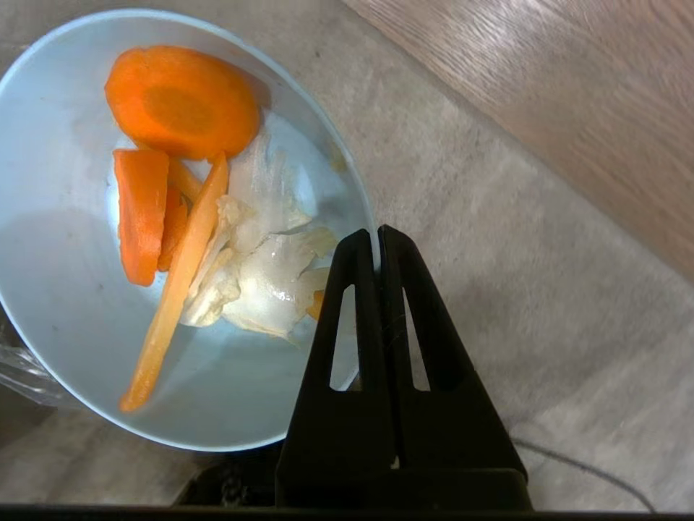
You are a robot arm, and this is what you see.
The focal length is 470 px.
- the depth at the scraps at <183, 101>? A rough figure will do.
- Maybe 129 millimetres.
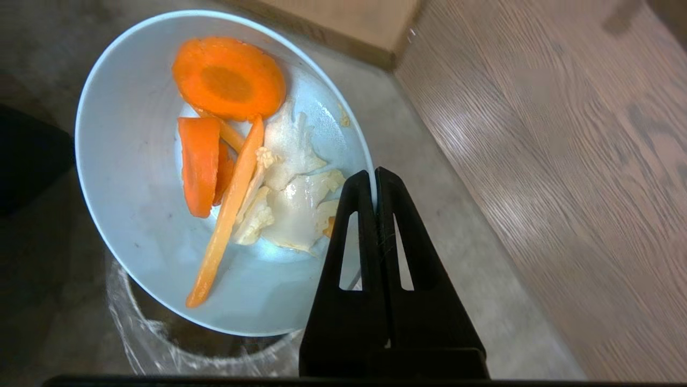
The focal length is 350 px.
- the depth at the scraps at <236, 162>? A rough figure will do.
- Maybe 142 millimetres.
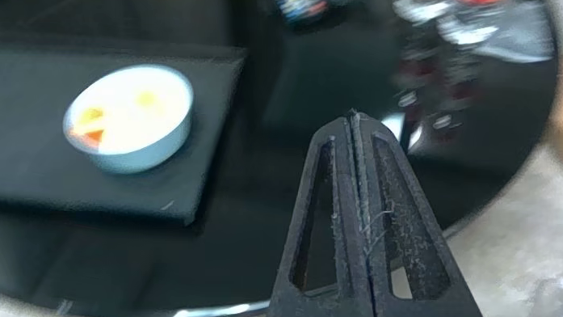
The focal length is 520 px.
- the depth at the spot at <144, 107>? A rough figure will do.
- Maybe 583 millimetres.
